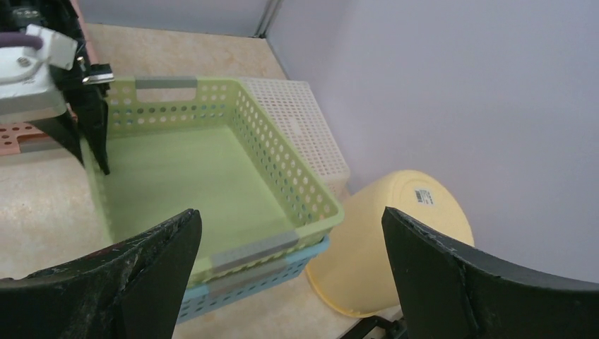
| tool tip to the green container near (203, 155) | 33 centimetres |
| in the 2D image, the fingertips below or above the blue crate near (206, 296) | above |
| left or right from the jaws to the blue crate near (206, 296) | left |
